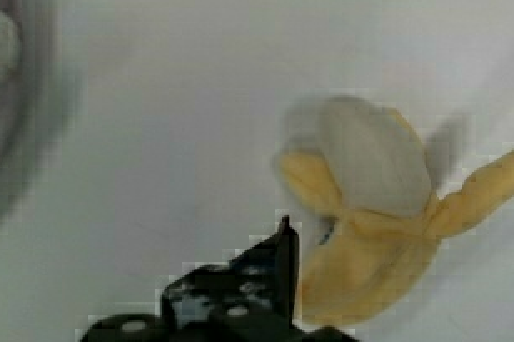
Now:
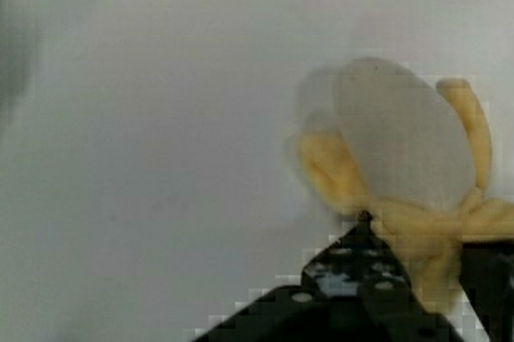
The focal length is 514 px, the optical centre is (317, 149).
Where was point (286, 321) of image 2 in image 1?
on the gripper
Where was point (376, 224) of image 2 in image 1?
moved
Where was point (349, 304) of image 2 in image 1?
on the gripper
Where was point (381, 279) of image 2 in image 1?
on the gripper
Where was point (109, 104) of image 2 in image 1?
[175, 100]
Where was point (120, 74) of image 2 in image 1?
[183, 76]
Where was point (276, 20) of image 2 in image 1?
[303, 30]
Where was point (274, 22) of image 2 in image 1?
[302, 31]
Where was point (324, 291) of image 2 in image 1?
on the gripper
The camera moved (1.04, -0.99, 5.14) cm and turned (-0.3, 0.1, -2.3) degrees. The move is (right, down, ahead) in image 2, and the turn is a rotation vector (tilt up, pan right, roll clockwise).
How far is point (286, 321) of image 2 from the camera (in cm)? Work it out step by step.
In image 1: it moves with the camera, so can't triangulate
Depth ≈ 9.8 cm
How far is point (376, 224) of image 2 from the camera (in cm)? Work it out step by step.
In image 1: it moved, so can't triangulate
Depth ≈ 16.1 cm
